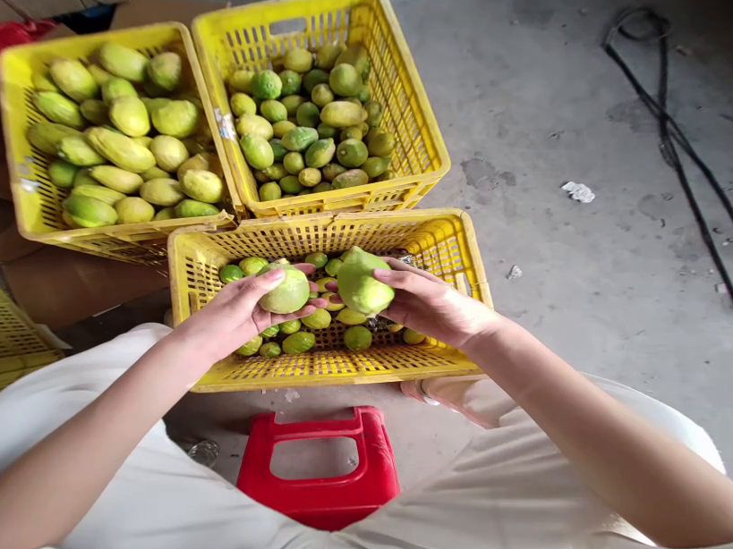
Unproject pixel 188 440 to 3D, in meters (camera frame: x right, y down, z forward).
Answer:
(-0.426, 0.535, 0.564)

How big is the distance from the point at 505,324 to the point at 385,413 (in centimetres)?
56.1

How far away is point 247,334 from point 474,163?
32.01 inches

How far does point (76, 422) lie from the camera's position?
0.509 feet

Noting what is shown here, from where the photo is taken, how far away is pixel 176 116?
456 millimetres

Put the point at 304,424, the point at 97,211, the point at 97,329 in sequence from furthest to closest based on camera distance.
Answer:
the point at 97,329, the point at 304,424, the point at 97,211

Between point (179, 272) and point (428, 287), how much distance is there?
39.6cm

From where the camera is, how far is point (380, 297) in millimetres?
246

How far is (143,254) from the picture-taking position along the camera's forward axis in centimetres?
56.3

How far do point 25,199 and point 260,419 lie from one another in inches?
29.01

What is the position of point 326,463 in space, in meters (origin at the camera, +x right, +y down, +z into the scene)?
(-0.094, 0.601, 0.616)

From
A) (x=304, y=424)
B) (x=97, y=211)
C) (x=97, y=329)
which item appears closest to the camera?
(x=97, y=211)

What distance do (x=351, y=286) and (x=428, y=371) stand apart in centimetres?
28.6

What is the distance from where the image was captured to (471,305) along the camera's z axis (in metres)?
0.235

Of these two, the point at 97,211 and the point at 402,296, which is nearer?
the point at 402,296

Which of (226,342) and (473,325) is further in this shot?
(473,325)

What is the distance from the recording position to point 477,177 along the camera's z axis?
31.62 inches

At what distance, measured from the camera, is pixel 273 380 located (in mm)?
400

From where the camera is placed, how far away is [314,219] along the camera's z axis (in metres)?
0.456

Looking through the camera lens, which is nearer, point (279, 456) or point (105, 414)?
point (105, 414)

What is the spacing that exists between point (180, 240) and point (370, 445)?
23.58 inches

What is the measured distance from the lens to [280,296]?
0.221 meters

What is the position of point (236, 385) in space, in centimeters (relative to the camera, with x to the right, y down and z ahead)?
(-19.6, 22.4, 37.9)
